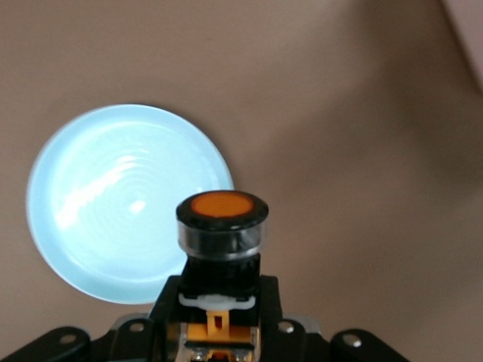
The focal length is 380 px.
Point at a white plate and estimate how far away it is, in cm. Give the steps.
Location: (109, 181)
Edge pixels: (66, 282), (171, 112)
Apparent span = √((171 - 66)² + (282 - 112)²) = 200 px
Real span ≈ 18.3 cm
Depth = focal length × real span / apparent span = 380 × 18.3 / 200 = 34.8 cm
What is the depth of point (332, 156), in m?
0.38
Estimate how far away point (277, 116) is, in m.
0.37
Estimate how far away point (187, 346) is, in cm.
13.7
